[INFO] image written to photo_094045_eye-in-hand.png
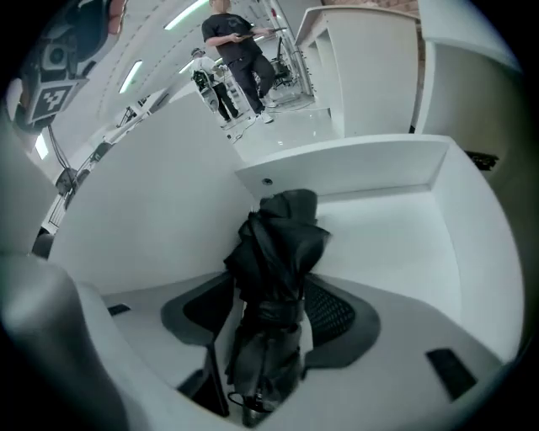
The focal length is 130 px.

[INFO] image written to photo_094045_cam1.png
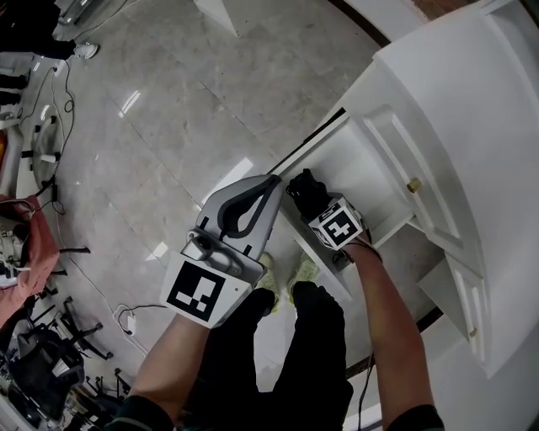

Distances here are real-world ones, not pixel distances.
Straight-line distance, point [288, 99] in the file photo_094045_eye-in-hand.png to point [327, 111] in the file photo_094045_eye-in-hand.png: 97 cm.
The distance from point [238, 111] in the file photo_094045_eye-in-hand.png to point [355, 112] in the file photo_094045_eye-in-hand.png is 255 cm.
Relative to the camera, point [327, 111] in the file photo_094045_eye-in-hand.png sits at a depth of 96 cm.
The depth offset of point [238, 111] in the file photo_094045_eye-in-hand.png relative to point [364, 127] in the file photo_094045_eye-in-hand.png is 164 cm.
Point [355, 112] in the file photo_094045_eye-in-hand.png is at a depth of 48 cm.
